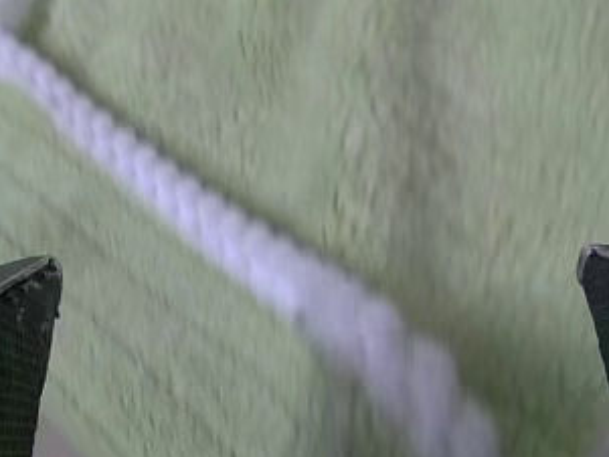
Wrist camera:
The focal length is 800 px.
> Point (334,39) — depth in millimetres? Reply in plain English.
Maybe 158 mm.
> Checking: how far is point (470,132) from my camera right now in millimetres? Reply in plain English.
Around 144 mm.
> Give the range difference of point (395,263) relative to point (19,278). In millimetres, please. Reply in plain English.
My estimate is 44 mm.
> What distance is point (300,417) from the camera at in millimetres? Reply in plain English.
The depth is 123 mm.
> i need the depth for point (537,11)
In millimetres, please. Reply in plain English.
I'd say 150 mm.
